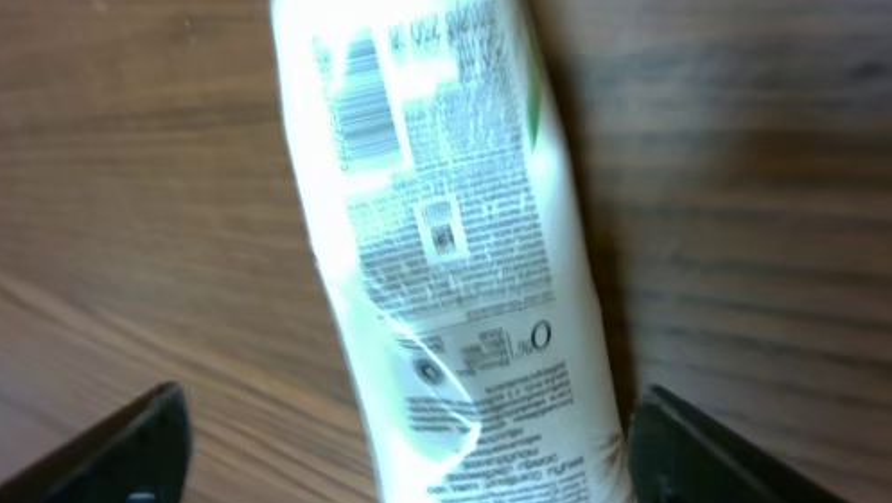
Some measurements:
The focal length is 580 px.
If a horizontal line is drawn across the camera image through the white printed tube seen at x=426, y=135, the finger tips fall below it.
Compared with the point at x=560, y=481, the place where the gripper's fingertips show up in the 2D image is higher.
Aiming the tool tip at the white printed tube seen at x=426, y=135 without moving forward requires 0 centimeters right and 4 centimeters up.
